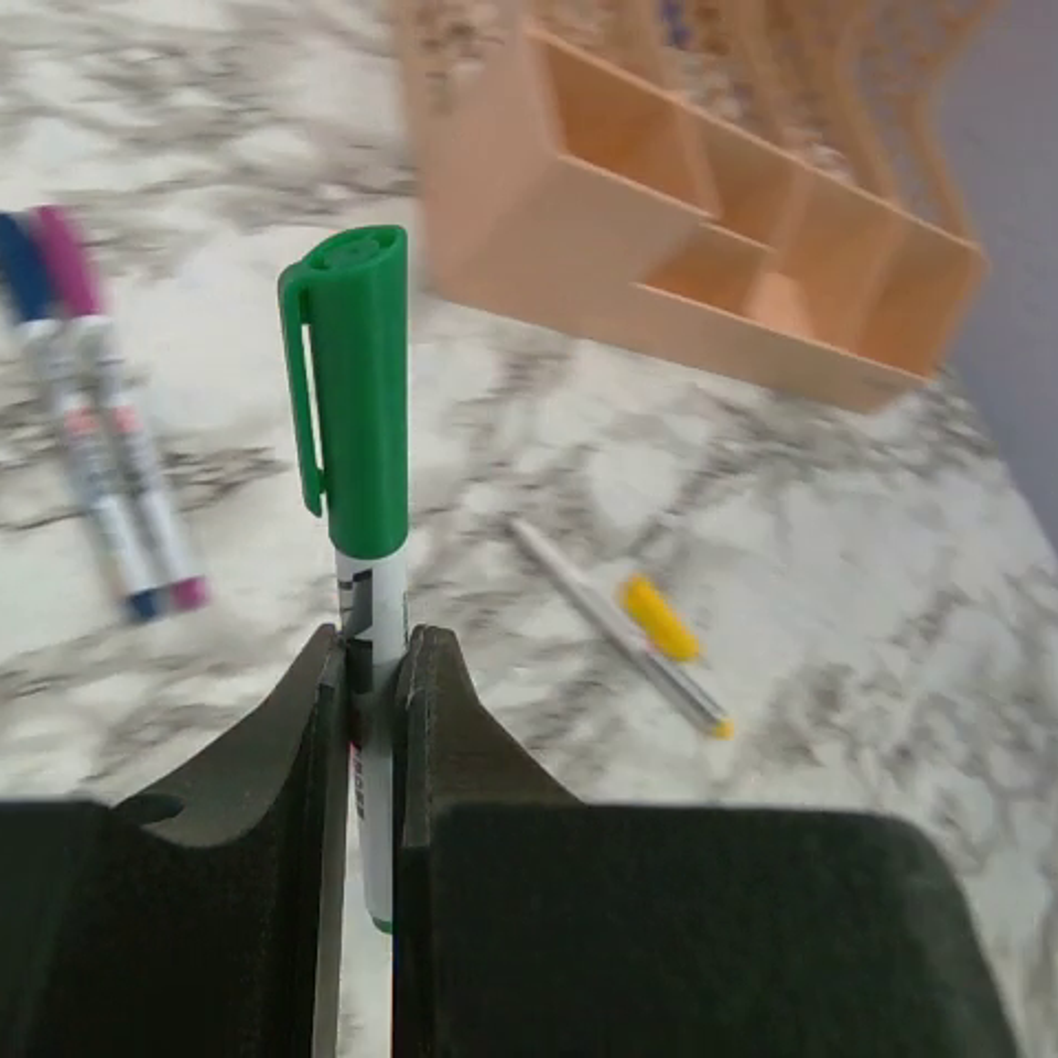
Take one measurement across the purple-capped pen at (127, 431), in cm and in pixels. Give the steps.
Real size ≈ 14.1 cm
Opposite edges: (46, 207), (192, 609)
Size in the image = √((192 − 46)² + (609 − 207)²) = 428 px
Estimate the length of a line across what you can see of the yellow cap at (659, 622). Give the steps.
Real size ≈ 4.1 cm
Opposite edges: (625, 582), (689, 657)
Size in the image = √((689 − 625)² + (657 − 582)²) = 99 px
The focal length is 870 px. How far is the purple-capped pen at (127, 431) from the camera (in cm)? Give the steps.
Depth = focal length × real size / size in the image = 870 × 14.1 / 428 = 28.7 cm
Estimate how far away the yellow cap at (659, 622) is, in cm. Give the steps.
Depth = focal length × real size / size in the image = 870 × 4.1 / 99 = 36.0 cm
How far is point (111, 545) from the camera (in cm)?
25.4
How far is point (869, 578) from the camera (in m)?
0.469
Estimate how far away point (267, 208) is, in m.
0.343
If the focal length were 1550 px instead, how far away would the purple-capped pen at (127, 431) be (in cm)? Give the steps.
Depth = focal length × real size / size in the image = 1550 × 14.1 / 428 = 51.1 cm
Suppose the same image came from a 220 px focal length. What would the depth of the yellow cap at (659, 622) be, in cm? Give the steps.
Depth = focal length × real size / size in the image = 220 × 4.1 / 99 = 9.1 cm
